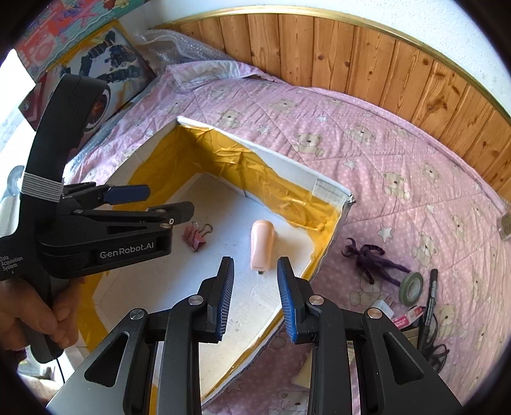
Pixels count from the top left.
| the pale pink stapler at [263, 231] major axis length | 6 cm |
